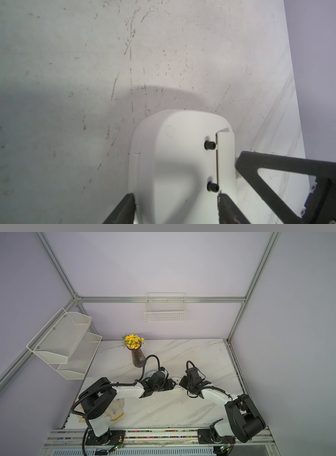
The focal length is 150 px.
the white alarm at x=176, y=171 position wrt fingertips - left by 0.1 centimeters, up by 1.6 centimeters, forward by 0.9 centimeters
